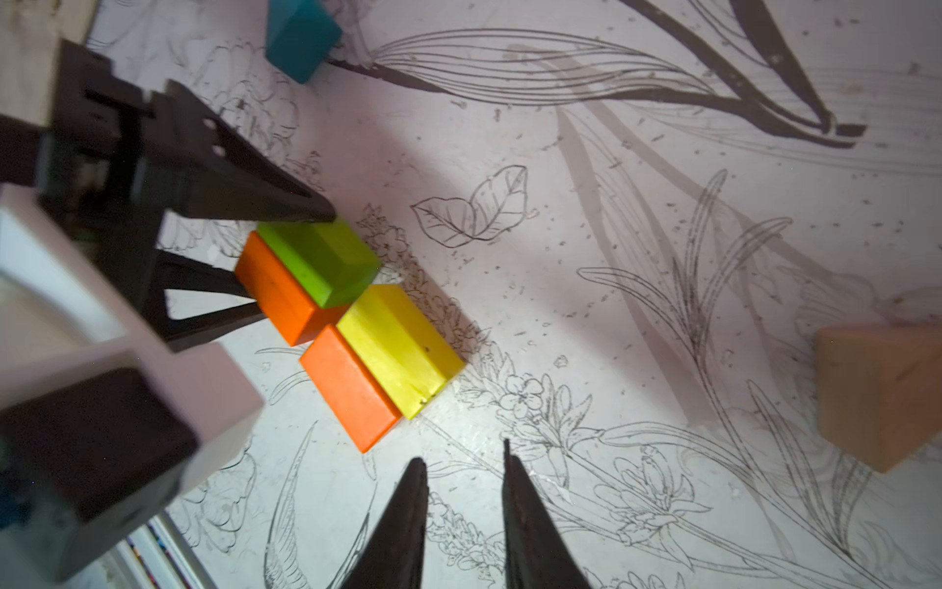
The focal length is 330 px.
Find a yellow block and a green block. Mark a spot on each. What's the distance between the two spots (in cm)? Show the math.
Yellow block: at (397, 342), depth ≈ 16.2 cm
Green block: at (322, 252), depth ≈ 17.1 cm
Difference in the image plane ≈ 5.8 cm
Depth difference = 17.1 - 16.2 = 0.9 cm
Total distance = √(difference in the image plane² + depth difference²) = √(5.8² + 0.9²) = 5.9 cm
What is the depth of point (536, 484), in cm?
17.2
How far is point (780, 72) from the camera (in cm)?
13.8
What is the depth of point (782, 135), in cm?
13.8
